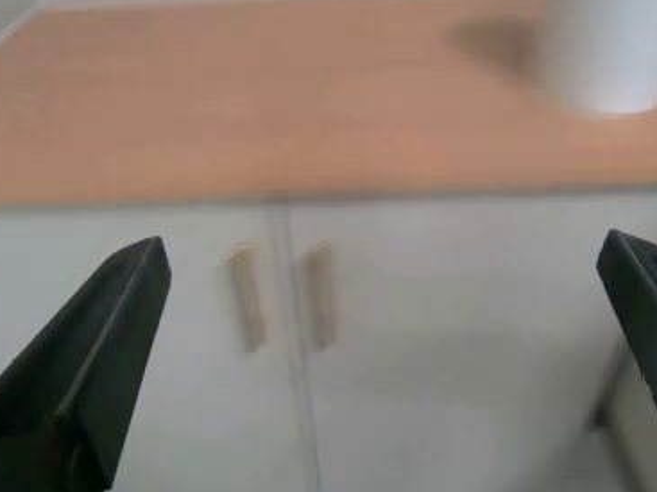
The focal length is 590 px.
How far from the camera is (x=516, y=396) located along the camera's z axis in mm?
790

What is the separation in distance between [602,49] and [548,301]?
0.884 ft

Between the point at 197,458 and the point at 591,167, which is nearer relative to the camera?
the point at 591,167

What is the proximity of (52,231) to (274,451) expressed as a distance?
486 mm

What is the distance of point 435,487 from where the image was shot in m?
0.97

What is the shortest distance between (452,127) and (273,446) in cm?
54.5

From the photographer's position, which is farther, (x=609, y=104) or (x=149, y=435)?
(x=149, y=435)

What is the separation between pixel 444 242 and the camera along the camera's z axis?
1.964 feet

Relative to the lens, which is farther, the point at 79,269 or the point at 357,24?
the point at 357,24

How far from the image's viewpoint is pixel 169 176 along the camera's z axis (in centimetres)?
55.0

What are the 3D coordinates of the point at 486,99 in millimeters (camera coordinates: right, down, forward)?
(170, -158, 642)

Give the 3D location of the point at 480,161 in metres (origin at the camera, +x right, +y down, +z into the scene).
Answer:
(0.139, -0.077, 0.542)

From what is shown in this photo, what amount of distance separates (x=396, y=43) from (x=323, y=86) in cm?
16.2

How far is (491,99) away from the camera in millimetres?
641

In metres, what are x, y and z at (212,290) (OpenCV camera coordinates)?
(-0.127, 0.049, 0.641)

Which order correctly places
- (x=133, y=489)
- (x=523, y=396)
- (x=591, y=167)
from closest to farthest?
(x=591, y=167)
(x=523, y=396)
(x=133, y=489)

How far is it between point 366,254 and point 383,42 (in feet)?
1.10

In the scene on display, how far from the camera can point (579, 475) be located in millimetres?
951

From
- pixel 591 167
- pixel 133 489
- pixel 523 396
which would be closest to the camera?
pixel 591 167

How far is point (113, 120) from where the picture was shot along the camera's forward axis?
646 mm

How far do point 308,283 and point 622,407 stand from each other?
0.47 metres

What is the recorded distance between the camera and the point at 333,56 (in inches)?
29.89

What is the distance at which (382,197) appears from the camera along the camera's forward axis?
0.56 m
